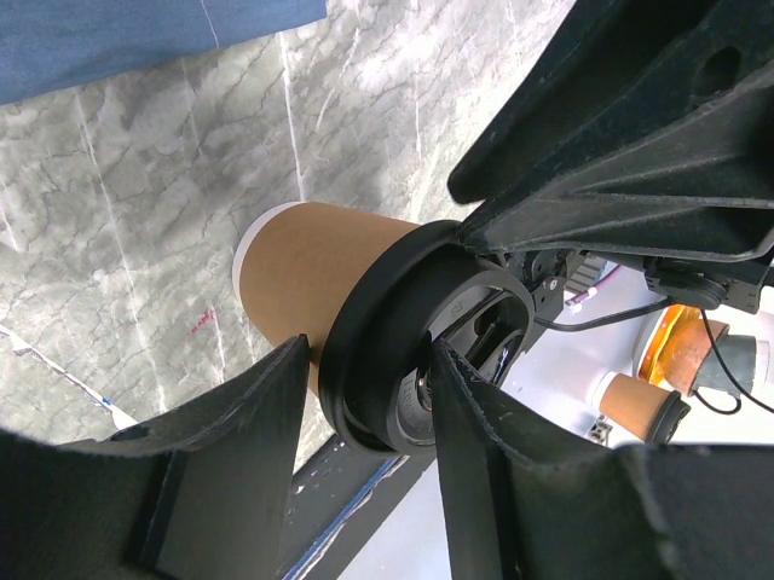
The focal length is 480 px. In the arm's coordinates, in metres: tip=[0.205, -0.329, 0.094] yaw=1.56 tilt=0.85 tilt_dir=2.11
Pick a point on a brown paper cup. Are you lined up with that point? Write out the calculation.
Brown paper cup: at (305, 254)
Spot straight below the gripper: (366, 349)
Offset right in the image ≈ 0.003 m
Offset up in the image ≈ 0.021 m
Image right, in the arm's axes = (cos(yaw), sin(yaw)) = (cos(1.56), sin(1.56)) = (0.011, 1.000)
Image up, in the arm's axes = (-sin(yaw), cos(yaw)) = (-1.000, 0.011)
Move = offset right × image right + offset up × image up = 0.003 × (0.011, 1.000) + 0.021 × (-1.000, 0.011) = (-0.021, 0.003) m
New position = tip + move = (0.205, -0.329) + (-0.021, 0.003) = (0.184, -0.326) m
Distance to move = √((-0.021)² + 0.003²) = 0.021 m
Lined up (within 0.02 m)? 0.021 ≥ 0.02, so no
